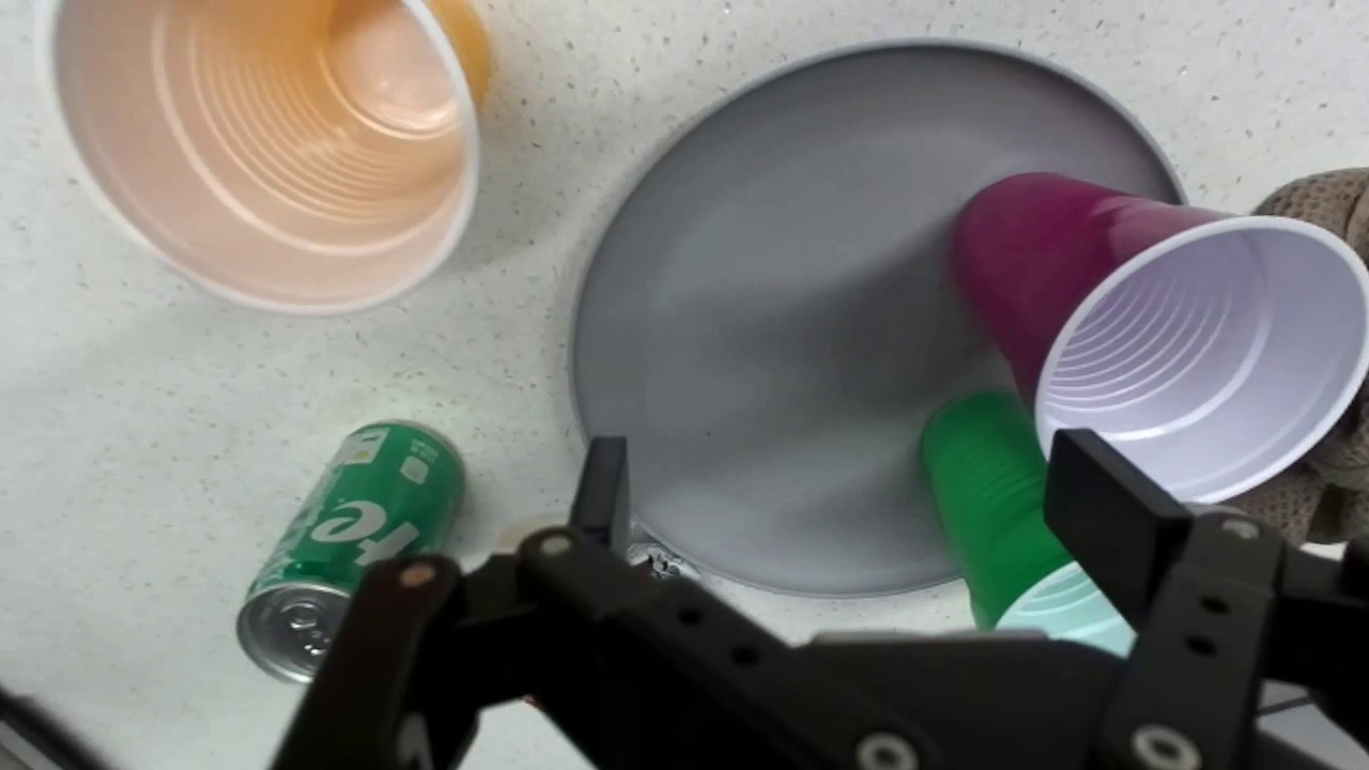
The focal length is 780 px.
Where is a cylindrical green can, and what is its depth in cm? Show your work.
Position in the image: (378, 511)
Opposite edges: (272, 673), (433, 432)
Span in pixels = √((433 - 272)² + (673 - 432)²) = 290 px
True span ≈ 11.1 cm
Distance = focal length × true span / span in pixels = 780 × 11.1 / 290 = 29.9 cm
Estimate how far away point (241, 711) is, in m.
0.451
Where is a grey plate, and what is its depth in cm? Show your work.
Position in the image: (782, 338)
Opposite edges: (688, 559), (992, 49)
Span in pixels = √((992 - 688)² + (559 - 49)²) = 594 px
True span ≈ 25.7 cm
Distance = focal length × true span / span in pixels = 780 × 25.7 / 594 = 33.7 cm
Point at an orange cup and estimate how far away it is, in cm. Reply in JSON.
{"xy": [268, 116], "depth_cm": 23.6}
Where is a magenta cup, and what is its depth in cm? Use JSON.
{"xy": [1177, 313], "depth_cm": 26.2}
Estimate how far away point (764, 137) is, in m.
0.291
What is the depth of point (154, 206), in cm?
19.1
